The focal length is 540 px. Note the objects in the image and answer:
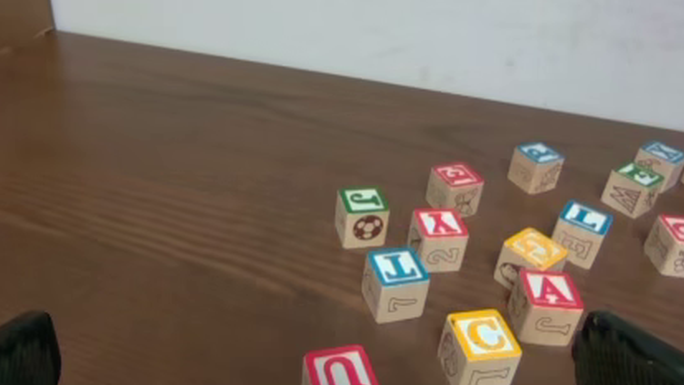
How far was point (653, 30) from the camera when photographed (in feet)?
1.750

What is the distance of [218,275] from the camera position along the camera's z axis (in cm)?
34.3

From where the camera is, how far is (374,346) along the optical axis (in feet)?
1.019

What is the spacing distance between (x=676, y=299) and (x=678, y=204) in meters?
0.126

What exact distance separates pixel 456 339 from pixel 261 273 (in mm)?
130

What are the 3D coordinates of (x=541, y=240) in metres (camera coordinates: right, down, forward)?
(0.127, 0.030, 0.353)

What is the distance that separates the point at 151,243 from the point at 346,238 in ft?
0.435

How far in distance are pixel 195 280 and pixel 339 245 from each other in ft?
0.329

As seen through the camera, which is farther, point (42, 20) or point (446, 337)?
point (42, 20)

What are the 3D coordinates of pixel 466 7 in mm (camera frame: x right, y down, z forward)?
(131, -195, 561)

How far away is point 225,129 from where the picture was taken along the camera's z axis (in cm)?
49.9

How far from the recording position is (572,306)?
1.012 ft

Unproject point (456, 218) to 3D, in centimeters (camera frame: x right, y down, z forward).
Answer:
(7.6, 1.7, 36.5)

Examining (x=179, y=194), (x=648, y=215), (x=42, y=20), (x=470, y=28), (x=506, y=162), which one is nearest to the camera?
(x=179, y=194)

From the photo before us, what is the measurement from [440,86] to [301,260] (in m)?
0.331

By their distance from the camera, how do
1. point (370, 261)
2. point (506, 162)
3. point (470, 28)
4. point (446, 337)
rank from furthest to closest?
point (470, 28) → point (506, 162) → point (370, 261) → point (446, 337)

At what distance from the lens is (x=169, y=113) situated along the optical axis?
1.700ft

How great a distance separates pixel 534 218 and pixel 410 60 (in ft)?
0.842

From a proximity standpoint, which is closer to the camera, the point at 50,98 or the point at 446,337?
the point at 446,337

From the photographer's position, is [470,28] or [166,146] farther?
[470,28]

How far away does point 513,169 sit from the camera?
18.17 inches

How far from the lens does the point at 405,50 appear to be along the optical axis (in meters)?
0.599

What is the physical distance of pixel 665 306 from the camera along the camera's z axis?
14.10 inches
